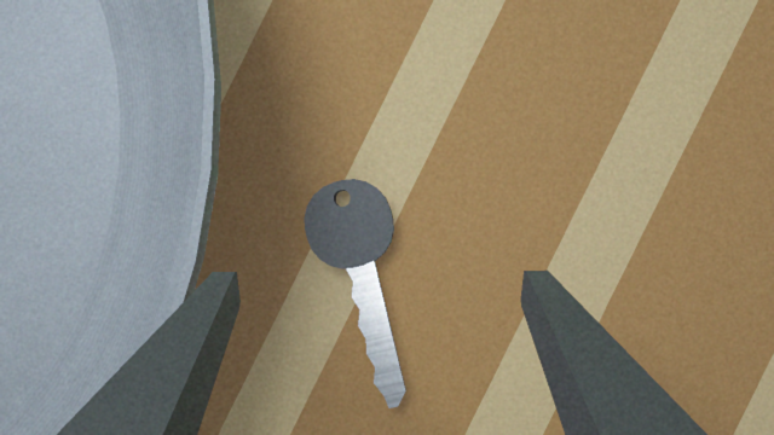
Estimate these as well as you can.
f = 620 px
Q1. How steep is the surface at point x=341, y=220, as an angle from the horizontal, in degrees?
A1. ~0 degrees.

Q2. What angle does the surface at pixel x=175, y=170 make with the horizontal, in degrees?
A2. ~31 degrees.

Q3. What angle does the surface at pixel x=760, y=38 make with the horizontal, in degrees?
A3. ~0 degrees.

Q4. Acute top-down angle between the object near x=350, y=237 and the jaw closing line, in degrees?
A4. ~85 degrees.

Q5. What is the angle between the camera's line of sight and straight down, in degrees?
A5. ~7 degrees.

